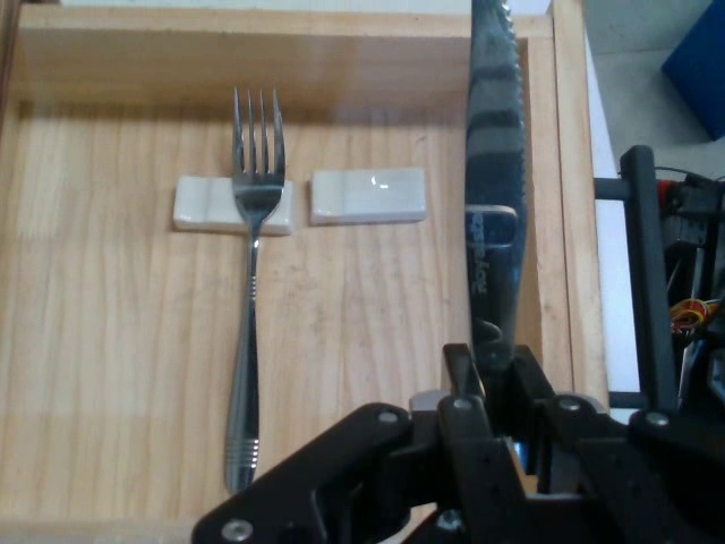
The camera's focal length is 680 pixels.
How far from the camera would you say the spot at [279, 200] is? Report lengths in cm. Answer in JSON.
=> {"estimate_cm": 44.3}
Is the spot at [504, 431] farther from the camera than the fork? Answer in JSON.
=> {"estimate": false}
